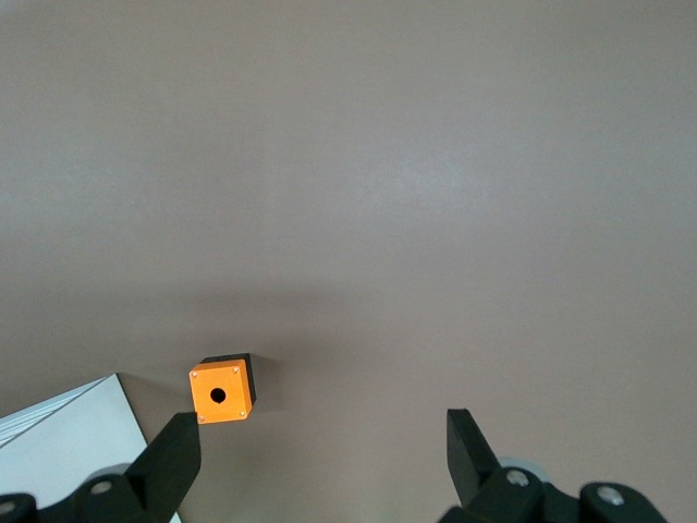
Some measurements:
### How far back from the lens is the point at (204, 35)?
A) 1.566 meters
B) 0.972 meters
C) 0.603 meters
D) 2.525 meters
C

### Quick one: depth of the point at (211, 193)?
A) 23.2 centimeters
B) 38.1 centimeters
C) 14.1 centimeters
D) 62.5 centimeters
D

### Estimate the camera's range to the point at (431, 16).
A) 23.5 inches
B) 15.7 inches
A

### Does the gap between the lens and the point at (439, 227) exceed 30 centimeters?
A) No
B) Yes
B

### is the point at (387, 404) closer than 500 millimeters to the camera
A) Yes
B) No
B

